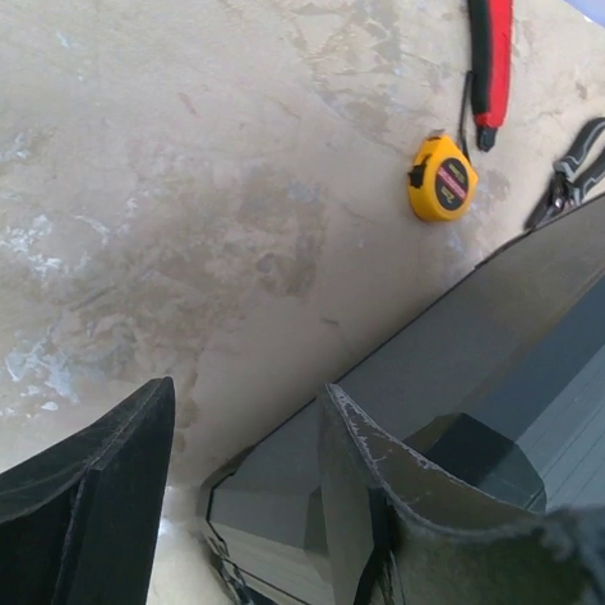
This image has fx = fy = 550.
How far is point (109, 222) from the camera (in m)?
0.301
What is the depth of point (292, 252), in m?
0.372
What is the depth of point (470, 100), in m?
0.453
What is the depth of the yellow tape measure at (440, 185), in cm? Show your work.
True size: about 6.2 cm
Endpoints: (428, 221), (456, 144)
Size in the image = sqrt((456 - 428)^2 + (221 - 144)^2) = 82 px
Depth = focal length * true size / size in the image = 550 * 6.2 / 82 = 41.6 cm
